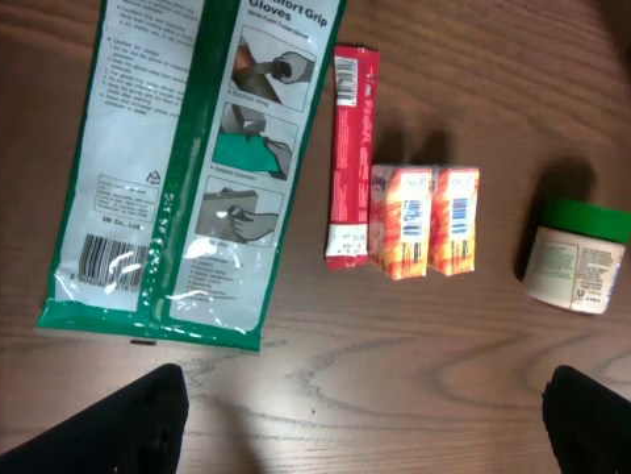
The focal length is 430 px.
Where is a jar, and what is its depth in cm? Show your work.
Location: (585, 231)
Edge pixels: (560, 308), (592, 206)
Apparent size = √((592 − 560)² + (308 − 206)²) = 107 px
Actual size ≈ 8.2 cm
Depth = focal length × actual size ÷ apparent size = 430 × 8.2 ÷ 107 = 33.0 cm
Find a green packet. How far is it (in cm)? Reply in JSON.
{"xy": [208, 73], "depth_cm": 26.0}
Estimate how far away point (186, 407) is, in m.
0.096
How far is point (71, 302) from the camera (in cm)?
26.4
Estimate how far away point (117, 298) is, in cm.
27.1
